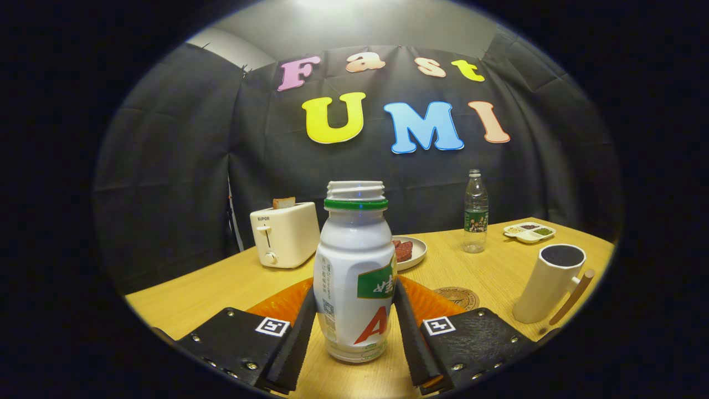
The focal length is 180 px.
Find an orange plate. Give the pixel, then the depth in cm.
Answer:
[432,302], 9.0 cm

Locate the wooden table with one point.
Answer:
[183, 299]

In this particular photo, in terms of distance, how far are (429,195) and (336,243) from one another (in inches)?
27.11

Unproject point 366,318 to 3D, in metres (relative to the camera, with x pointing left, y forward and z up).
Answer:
(-0.004, 0.096, -0.083)

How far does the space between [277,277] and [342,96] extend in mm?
887

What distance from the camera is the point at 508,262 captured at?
0.27 metres

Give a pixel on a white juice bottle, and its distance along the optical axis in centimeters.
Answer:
[354,277], 9.3 centimeters

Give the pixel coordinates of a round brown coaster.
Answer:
[457, 297]

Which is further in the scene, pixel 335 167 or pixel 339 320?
pixel 335 167

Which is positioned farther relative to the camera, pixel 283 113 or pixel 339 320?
pixel 283 113

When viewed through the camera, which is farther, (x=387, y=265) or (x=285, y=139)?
(x=285, y=139)

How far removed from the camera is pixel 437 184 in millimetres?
706

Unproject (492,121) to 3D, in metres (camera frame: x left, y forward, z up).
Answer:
(-0.653, 0.626, 0.483)

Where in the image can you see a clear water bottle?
(476, 213)

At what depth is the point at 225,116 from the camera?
66.4 centimetres

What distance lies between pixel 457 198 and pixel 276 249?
702 millimetres

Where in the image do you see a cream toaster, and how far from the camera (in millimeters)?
(284, 234), 363 millimeters

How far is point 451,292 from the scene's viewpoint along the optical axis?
209mm

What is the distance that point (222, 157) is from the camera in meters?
0.71

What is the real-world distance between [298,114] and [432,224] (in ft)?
2.81

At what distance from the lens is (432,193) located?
71.1 centimetres

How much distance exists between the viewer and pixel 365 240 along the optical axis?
9.7cm

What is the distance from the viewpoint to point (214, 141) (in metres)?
0.64
